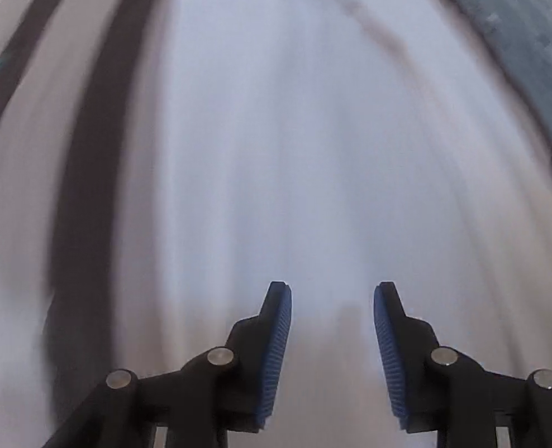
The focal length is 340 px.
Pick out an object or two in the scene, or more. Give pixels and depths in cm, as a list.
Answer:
- striped bedspread [80, 147]: 19.8 cm
- white garment [319, 147]: 21.0 cm

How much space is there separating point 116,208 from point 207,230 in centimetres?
5.8

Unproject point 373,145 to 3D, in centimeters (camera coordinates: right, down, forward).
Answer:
(6.4, -5.2, 21.8)

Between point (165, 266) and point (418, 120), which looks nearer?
point (165, 266)

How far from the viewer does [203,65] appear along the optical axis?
223 millimetres

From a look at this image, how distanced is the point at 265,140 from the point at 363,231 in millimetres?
80

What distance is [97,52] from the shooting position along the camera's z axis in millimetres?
230

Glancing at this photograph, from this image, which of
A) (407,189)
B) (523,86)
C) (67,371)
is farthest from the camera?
(523,86)

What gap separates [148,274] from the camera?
6.69 inches

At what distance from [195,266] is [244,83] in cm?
12.7

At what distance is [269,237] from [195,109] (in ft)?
0.32

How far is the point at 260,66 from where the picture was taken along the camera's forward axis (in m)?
0.23

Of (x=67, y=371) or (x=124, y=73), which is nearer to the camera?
(x=67, y=371)

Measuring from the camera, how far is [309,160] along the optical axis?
8.06 inches

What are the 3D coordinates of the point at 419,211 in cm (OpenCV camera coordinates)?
(9.0, -0.7, 20.3)

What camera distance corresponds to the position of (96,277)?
16.8 centimetres

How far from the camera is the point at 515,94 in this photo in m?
0.29

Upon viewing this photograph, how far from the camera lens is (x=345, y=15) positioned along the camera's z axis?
27.5 centimetres
